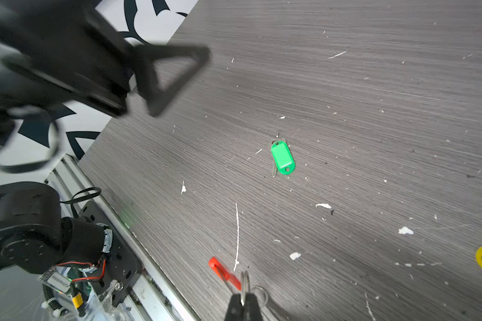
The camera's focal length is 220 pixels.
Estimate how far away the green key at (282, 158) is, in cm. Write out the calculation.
Actual span ≈ 5.0 cm
Opposite edges: (278, 138), (287, 175)
Apparent span = √((287 - 278)² + (175 - 138)²) = 38 px
Depth = focal length × actual span / apparent span = 220 × 5.0 / 38 = 28.9 cm
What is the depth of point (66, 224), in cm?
28.0
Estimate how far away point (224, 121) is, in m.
0.356
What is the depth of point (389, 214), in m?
0.213
